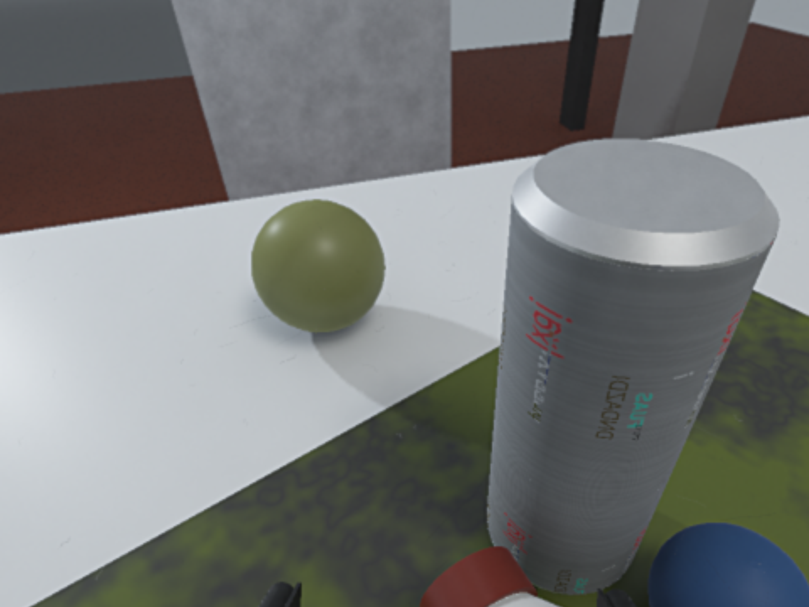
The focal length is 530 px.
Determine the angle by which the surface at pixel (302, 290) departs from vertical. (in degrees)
about 13°

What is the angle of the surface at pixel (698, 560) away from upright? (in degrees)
about 53°

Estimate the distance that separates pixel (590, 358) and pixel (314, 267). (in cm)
about 16.0 cm

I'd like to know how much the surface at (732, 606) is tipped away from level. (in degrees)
about 36°

